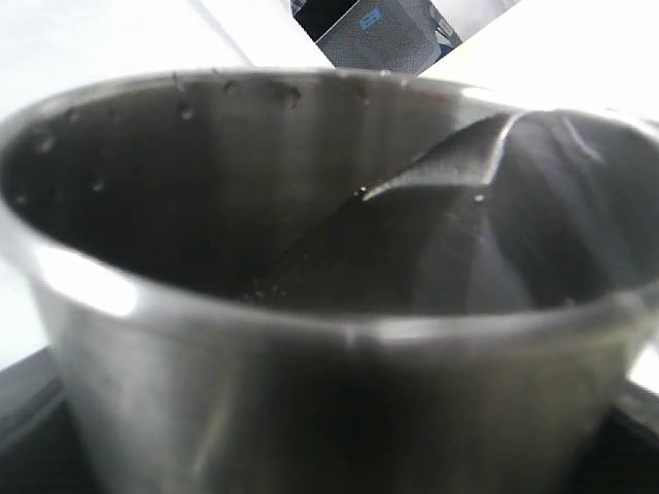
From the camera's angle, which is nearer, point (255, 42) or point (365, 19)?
point (255, 42)

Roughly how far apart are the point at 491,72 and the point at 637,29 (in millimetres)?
199

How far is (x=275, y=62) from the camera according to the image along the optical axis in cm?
75.5

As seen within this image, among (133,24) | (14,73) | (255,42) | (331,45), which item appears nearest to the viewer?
(14,73)

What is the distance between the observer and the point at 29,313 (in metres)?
0.401

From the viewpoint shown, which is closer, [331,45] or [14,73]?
[14,73]

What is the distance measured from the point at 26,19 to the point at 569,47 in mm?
573

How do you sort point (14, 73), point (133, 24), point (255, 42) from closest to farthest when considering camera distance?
1. point (14, 73)
2. point (133, 24)
3. point (255, 42)

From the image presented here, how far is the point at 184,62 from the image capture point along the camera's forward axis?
0.641 metres

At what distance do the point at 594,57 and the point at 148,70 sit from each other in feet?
1.585

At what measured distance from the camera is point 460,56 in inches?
32.07

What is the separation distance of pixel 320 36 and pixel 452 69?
3.304 feet

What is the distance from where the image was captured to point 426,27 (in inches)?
75.83

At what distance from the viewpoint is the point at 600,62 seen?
49.7cm

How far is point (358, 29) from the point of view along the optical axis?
5.710 ft

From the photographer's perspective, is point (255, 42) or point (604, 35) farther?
point (255, 42)

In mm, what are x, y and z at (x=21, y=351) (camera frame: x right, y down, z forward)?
(-230, 96, 385)

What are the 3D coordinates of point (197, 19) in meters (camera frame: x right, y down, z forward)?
(-0.178, -0.279, 0.695)

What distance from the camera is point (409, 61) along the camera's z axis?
1.848 meters

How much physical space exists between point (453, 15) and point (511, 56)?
0.954 feet

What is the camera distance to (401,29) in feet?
6.038

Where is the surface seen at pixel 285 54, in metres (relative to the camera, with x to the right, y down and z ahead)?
(-0.064, -0.258, 0.773)

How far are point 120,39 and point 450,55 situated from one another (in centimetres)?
52.2
